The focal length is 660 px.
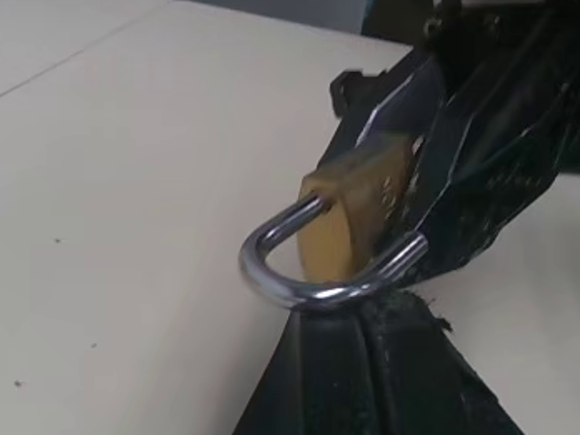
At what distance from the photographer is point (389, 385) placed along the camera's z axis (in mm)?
68

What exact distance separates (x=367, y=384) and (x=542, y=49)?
0.287 ft

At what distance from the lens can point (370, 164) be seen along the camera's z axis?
0.333ft

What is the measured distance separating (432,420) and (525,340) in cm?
22.2

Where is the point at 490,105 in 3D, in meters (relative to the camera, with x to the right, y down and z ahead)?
(0.035, -0.019, 0.113)

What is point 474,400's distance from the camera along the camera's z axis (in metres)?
0.068

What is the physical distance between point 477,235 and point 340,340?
0.044m

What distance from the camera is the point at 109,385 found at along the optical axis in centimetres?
21.9

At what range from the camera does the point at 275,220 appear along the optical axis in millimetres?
97

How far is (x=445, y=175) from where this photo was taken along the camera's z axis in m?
0.102

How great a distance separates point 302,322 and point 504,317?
0.727 ft

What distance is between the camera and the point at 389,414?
0.212ft

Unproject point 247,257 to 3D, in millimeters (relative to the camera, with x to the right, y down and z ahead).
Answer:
(-6, 6, 92)

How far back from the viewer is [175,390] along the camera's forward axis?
0.222 metres

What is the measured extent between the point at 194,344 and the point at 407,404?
7.22 inches

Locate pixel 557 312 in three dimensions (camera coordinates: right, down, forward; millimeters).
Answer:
(118, 42, 286)

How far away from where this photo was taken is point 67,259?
0.271 m
